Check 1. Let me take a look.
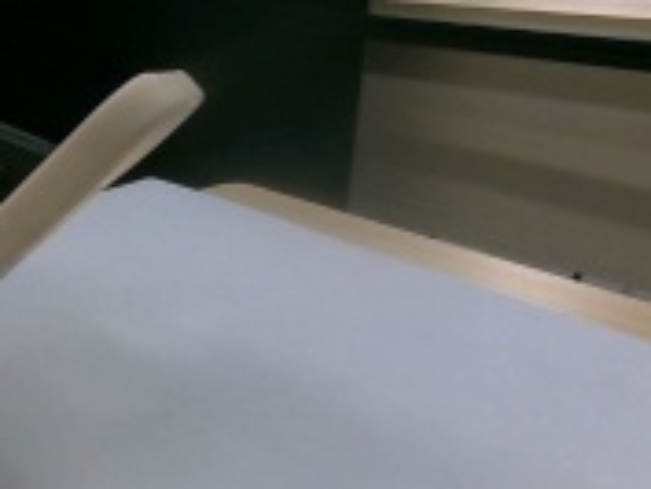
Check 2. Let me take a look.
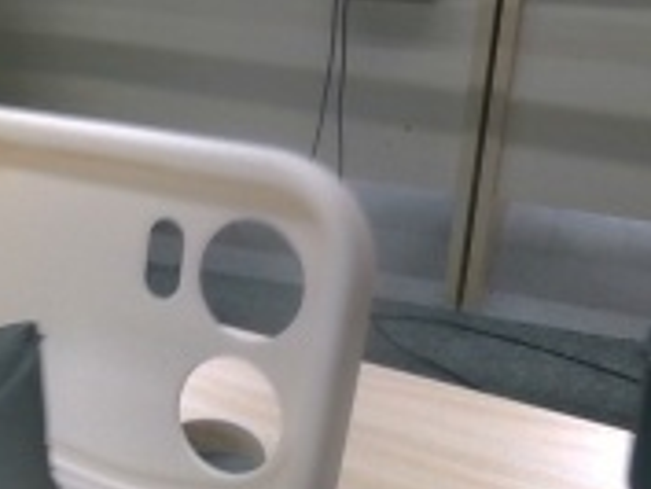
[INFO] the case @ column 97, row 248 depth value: 0.127 meters
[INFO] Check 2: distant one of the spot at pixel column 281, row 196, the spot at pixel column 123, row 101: the spot at pixel column 123, row 101
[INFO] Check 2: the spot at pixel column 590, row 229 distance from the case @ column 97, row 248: 1.418 meters
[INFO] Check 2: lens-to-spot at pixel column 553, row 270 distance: 1.510 meters
